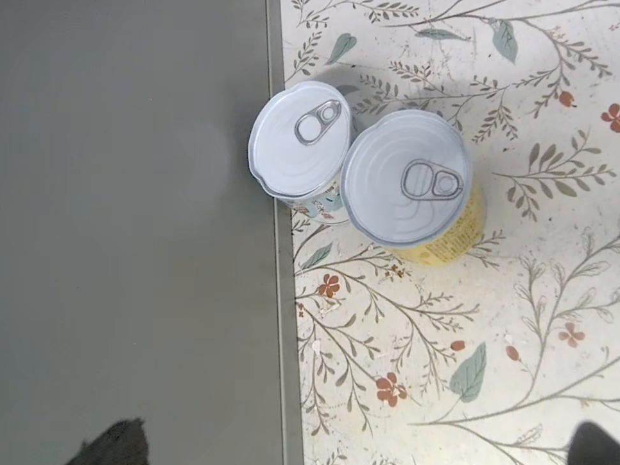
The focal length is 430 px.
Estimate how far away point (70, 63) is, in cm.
18.6
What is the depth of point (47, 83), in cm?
17.4
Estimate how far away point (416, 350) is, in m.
0.27
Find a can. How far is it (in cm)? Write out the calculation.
Pixel: (414, 203)
Edge pixels: (348, 212), (472, 170)
Size in the image = sqrt((472 - 348)**2 + (212 - 170)**2) = 131 px
Actual size ~ 7.1 cm
Distance from the camera = focal length * actual size / size in the image = 430 * 7.1 / 131 = 23.3 cm
